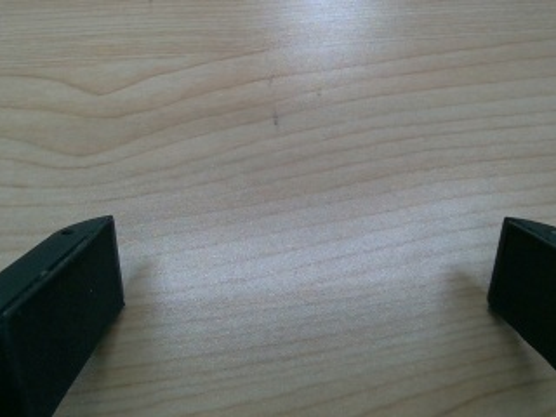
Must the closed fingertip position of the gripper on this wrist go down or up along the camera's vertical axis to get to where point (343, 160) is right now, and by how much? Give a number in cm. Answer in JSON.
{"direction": "up", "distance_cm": 2.1}

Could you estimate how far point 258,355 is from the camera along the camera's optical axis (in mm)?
89

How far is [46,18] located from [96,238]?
0.116 m

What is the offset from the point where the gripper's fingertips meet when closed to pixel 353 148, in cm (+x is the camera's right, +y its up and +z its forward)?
(1.5, 2.5, 0.3)

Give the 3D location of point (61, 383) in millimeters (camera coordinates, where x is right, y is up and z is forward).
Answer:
(-37, -30, 63)

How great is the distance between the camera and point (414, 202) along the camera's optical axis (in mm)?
108

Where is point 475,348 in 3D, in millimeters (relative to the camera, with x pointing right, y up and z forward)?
(47, -34, 91)

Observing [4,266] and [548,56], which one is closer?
[4,266]

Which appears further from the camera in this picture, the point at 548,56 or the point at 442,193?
the point at 548,56

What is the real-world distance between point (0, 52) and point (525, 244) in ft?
0.562

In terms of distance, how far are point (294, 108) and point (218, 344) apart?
0.076m

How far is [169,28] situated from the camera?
0.139m

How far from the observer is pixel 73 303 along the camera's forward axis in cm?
6.6

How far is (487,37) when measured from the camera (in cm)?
13.9

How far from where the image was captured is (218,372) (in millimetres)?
87

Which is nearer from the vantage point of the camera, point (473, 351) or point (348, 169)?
point (473, 351)

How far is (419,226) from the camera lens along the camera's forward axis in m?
0.105

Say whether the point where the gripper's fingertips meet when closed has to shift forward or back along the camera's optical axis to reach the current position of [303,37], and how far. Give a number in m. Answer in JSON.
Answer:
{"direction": "forward", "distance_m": 0.025}

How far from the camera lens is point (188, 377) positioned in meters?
0.087

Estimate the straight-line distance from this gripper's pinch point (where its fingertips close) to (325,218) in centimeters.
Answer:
1.0

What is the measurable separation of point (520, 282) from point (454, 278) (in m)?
0.021

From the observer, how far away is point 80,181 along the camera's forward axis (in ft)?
0.357

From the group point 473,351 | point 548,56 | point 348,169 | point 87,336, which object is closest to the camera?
point 87,336

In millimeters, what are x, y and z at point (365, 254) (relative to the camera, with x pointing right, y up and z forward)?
(23, -12, 101)

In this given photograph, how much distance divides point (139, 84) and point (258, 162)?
0.169 feet

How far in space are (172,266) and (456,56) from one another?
120mm

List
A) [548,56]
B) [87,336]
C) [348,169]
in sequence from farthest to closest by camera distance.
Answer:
1. [548,56]
2. [348,169]
3. [87,336]
